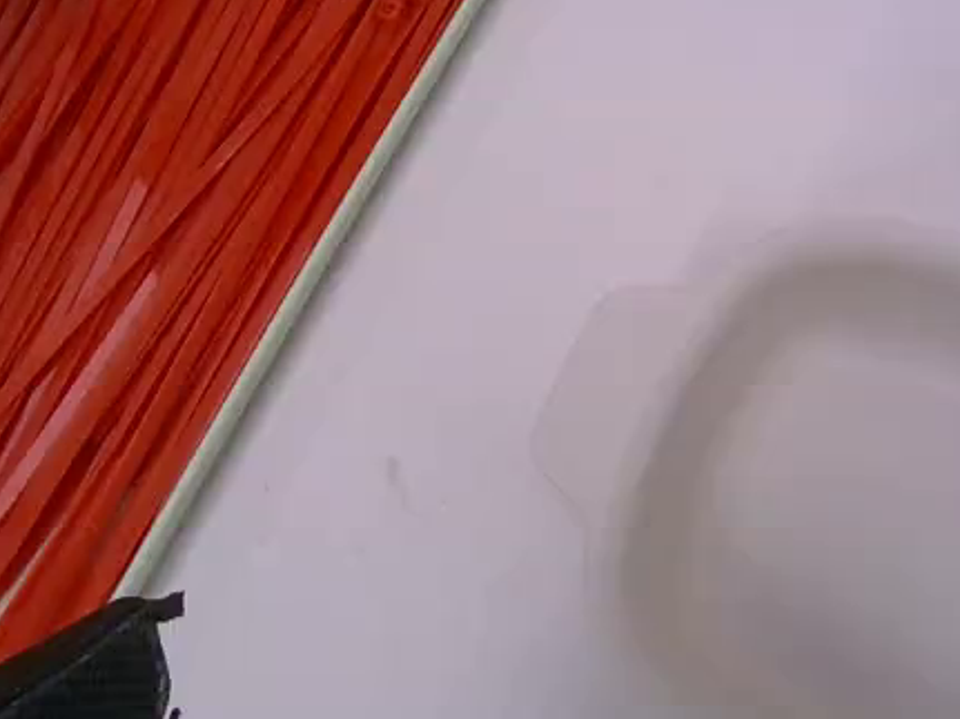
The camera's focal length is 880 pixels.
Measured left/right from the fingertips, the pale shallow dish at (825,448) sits 6.8 cm to the right.
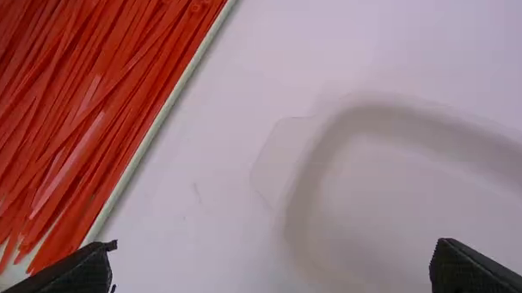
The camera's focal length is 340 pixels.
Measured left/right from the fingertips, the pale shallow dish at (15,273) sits 19.9 cm to the left.
